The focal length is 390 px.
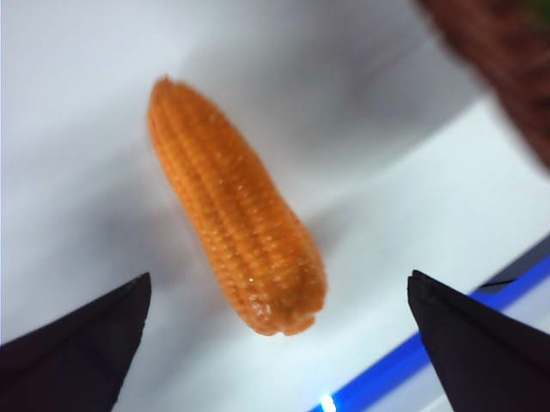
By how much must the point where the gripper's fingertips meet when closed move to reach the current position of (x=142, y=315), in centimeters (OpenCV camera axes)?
(-4.3, 0.7, -1.1)

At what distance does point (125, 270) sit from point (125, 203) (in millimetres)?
36

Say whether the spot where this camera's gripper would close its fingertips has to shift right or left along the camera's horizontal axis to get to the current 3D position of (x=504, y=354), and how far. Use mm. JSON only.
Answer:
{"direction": "right", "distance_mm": 49}

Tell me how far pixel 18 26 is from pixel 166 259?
15.4 cm

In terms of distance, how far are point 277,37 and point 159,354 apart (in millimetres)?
190

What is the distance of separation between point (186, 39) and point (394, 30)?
12.4 centimetres

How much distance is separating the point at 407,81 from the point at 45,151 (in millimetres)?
209

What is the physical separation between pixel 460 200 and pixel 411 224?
0.034 m

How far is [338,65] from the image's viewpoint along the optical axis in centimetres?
23.1

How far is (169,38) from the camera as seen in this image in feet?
0.732

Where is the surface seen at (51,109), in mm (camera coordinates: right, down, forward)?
(-124, -53, 213)

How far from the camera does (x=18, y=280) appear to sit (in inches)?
8.09

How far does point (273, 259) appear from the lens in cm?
15.3

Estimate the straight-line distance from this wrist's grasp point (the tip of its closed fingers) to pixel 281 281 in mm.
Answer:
19

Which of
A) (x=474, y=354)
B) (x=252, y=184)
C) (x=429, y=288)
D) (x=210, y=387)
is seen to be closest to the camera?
(x=474, y=354)

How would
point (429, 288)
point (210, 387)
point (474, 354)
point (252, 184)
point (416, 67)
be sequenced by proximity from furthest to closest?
1. point (416, 67)
2. point (210, 387)
3. point (252, 184)
4. point (429, 288)
5. point (474, 354)

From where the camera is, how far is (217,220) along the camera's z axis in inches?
6.28

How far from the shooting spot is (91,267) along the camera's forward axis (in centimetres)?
20.9

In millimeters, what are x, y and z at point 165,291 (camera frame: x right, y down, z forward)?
(-63, 46, 211)

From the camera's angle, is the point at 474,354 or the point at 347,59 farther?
the point at 347,59

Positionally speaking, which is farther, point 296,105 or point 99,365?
point 296,105

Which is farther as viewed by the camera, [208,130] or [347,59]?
[347,59]

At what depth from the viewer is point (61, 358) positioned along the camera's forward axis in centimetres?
8.5

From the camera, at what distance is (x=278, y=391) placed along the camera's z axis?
0.703 ft

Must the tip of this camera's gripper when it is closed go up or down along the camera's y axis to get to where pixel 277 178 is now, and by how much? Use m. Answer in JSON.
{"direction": "up", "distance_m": 0.043}

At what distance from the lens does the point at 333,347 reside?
22.0 cm

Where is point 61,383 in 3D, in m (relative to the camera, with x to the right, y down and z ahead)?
(-0.048, 0.039, 0.086)
